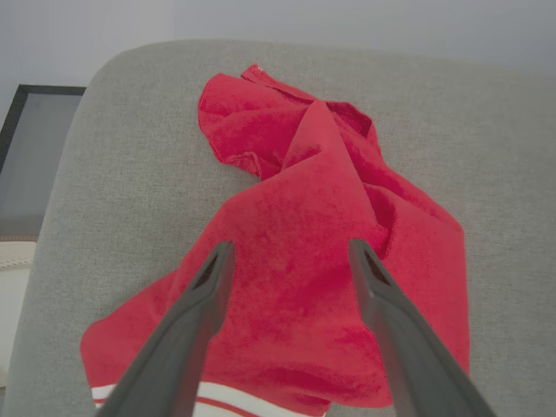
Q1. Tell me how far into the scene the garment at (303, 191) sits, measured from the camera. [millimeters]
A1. 144 mm

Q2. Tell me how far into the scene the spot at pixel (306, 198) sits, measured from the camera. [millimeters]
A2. 144 mm

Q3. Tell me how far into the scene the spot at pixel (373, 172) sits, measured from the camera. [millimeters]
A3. 184 mm

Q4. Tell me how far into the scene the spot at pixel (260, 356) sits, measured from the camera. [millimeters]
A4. 167 mm

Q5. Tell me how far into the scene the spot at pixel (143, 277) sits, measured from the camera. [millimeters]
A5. 229 mm

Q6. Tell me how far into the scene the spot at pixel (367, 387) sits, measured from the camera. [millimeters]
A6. 156 mm

